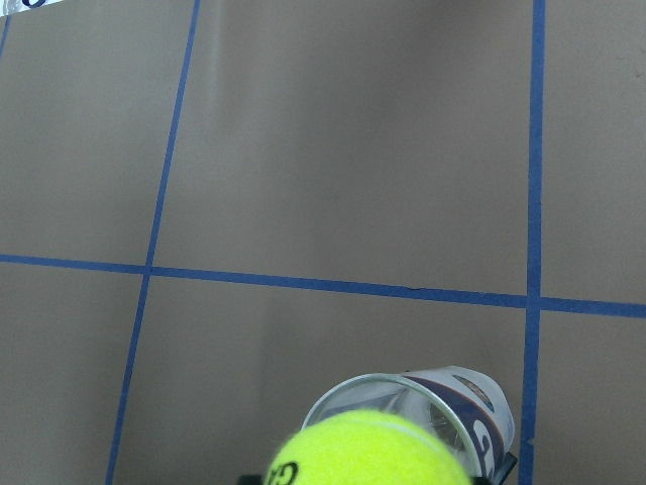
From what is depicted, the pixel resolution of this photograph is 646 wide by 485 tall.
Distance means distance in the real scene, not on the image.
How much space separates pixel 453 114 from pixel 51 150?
1.785 ft

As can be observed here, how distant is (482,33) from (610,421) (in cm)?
34.0

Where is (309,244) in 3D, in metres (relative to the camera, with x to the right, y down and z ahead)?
(-0.014, 0.003, 0.456)

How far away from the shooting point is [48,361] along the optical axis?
56.6 centimetres

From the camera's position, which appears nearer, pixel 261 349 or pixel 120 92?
pixel 261 349

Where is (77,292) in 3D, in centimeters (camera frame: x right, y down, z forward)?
(-30.2, 6.3, 57.0)

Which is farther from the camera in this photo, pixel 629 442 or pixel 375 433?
pixel 629 442

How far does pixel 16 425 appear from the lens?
0.566 metres

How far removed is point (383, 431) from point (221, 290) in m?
0.380

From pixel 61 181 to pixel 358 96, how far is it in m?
0.424

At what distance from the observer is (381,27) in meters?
0.474

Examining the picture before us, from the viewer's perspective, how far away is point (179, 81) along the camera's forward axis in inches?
22.58

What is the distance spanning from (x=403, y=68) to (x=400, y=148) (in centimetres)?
8.3

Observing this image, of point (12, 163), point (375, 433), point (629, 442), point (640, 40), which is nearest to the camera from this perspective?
point (375, 433)

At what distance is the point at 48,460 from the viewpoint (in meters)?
0.534

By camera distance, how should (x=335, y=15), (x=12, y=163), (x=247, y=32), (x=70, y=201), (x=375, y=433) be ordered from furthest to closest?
(x=12, y=163) → (x=70, y=201) → (x=247, y=32) → (x=335, y=15) → (x=375, y=433)

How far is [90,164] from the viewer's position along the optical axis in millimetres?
608

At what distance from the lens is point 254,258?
0.478 metres

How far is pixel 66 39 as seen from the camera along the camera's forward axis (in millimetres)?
686

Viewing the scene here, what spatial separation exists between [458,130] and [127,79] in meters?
0.441

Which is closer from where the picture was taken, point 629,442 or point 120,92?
point 629,442

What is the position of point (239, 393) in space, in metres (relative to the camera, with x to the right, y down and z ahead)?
(-0.081, 0.149, 0.454)

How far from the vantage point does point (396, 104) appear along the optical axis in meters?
0.449
